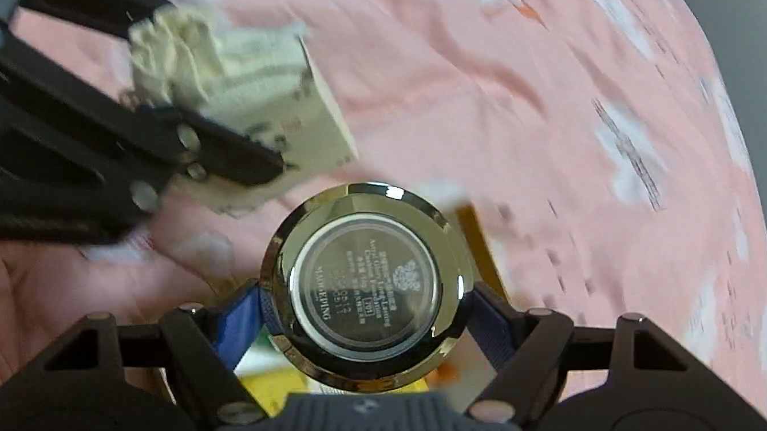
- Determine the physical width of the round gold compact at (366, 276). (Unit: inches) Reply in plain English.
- About 2.6 inches across.
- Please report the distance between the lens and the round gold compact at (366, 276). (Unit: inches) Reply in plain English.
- The depth is 5.2 inches.
